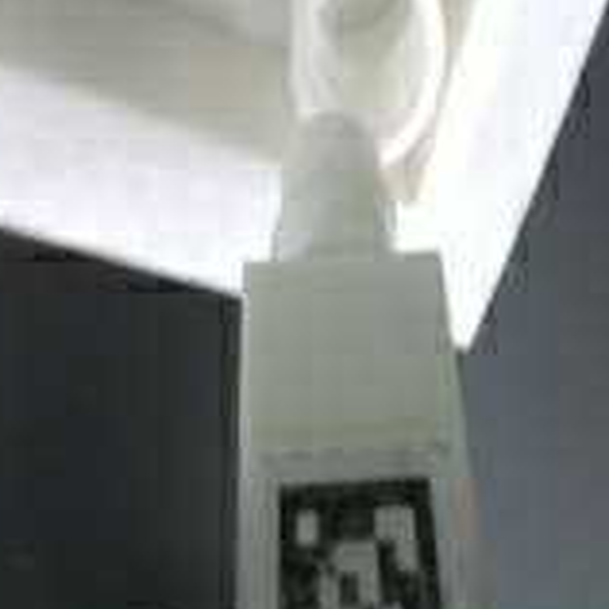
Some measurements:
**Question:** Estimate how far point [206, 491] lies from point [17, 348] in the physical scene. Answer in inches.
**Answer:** 3.0 in

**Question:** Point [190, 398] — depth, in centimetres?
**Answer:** 22.3 cm

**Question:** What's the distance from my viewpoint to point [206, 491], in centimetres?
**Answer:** 24.7 cm

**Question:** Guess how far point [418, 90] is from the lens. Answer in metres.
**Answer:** 0.134 m

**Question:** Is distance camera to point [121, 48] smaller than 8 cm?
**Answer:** no

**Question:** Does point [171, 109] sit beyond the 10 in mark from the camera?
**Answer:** no

